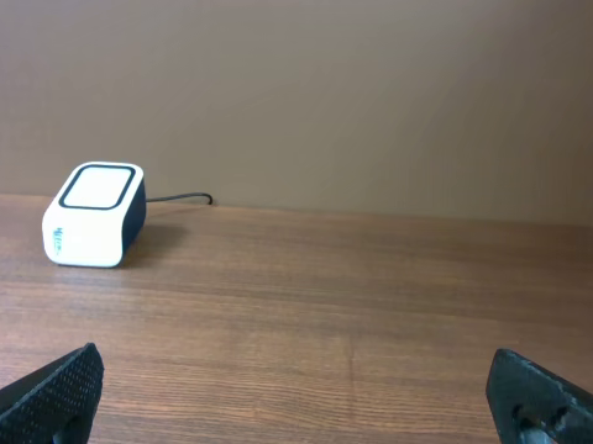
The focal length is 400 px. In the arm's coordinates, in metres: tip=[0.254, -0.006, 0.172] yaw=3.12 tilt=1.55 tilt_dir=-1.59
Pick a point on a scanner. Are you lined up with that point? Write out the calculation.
Scanner: at (95, 212)
Where the gripper would land if it went straight down: below the picture
Gap right in the picture ≈ -0.219 m
Gap up in the picture ≈ 0.334 m
Picture right, in the arm's axes = (cos(yaw), sin(yaw)) = (cos(3.12), sin(3.12)) = (-1.000, 0.022)
Picture up, in the arm's axes = (-sin(yaw), cos(yaw)) = (-0.022, -1.000)
Move = gap right × picture right + gap up × picture up = -0.219 × (-1.000, 0.022) + 0.334 × (-0.022, -1.000) = (0.212, -0.339) m
New position = tip + move = (0.254, -0.006) + (0.212, -0.339) = (0.466, -0.345) m
Distance to move = √(0.212² + (-0.339)²) = 0.400 m
Lined up (within 0.02 m)? 0.400 ≥ 0.02, so no
